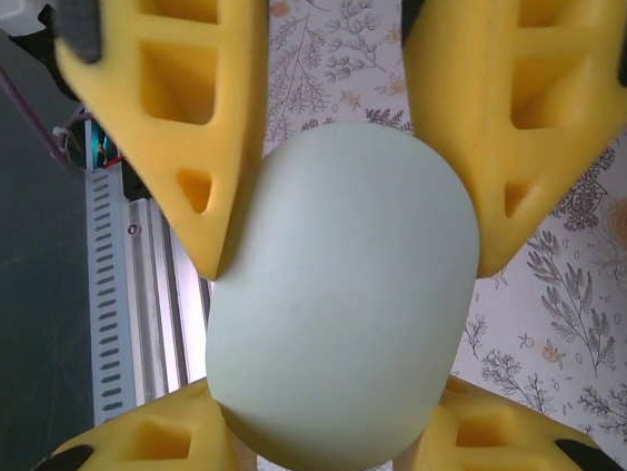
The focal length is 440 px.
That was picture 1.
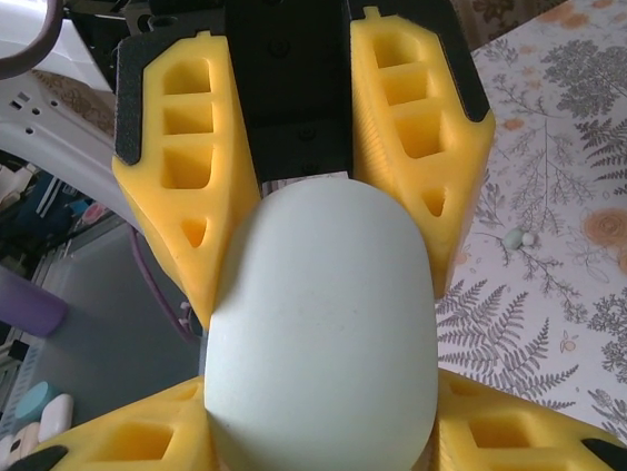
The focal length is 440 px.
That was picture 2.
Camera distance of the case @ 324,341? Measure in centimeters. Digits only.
7.0
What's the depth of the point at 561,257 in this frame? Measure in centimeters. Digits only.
38.2
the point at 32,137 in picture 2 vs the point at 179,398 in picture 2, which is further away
point at 32,137 in picture 2
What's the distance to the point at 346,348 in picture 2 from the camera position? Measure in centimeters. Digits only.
6.9
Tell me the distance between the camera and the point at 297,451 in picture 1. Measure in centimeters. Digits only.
7.1
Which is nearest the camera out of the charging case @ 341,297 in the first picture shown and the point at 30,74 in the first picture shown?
charging case @ 341,297 in the first picture shown
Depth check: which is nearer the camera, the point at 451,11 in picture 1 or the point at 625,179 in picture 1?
point at 451,11 in picture 1
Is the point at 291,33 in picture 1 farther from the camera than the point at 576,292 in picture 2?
Yes
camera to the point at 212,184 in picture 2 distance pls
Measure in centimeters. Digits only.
8.7
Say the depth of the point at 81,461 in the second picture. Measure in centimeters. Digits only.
6.0
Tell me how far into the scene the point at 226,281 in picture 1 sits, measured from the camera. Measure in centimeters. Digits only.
6.9
